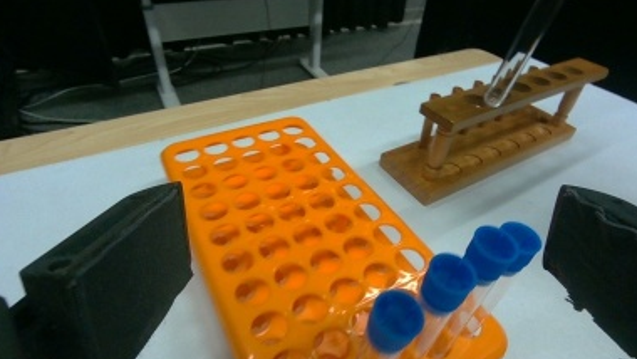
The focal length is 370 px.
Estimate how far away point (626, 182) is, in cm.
37.2
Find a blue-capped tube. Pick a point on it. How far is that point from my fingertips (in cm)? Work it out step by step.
Where the fingertips would meet: pixel (362, 207), depth: about 11.4 cm
Blue-capped tube: pixel (394, 324), depth: about 10.9 cm
Ahead = object depth - fingertip depth = 10.9 - 11.4 = -0.5 cm
Right of the fingertips: about 0.9 cm
Down from the fingertips: about 3.5 cm
Distance = sqrt(ahead^2 + right^2 + down^2) = sqrt((-0.5)^2 + 0.9^2 + 3.5^2) = 3.6 cm
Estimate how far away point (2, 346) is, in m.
0.05
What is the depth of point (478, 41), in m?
1.38
